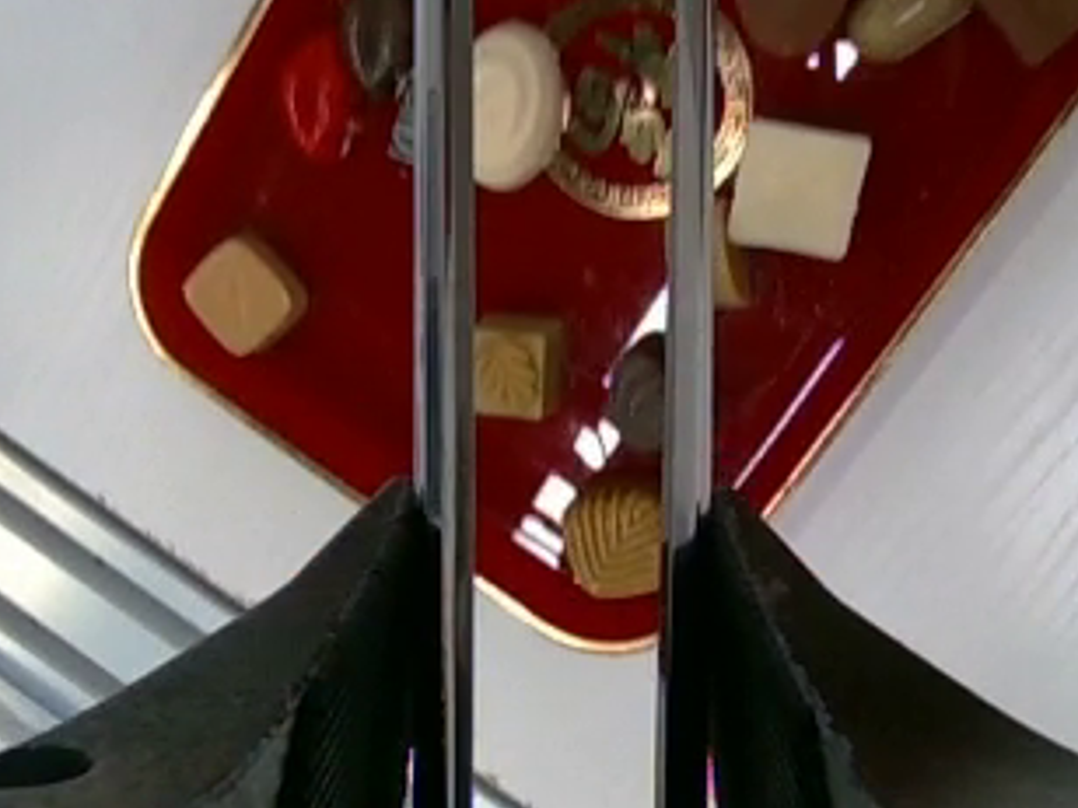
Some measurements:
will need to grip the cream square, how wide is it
27 mm
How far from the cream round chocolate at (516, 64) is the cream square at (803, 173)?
71 mm
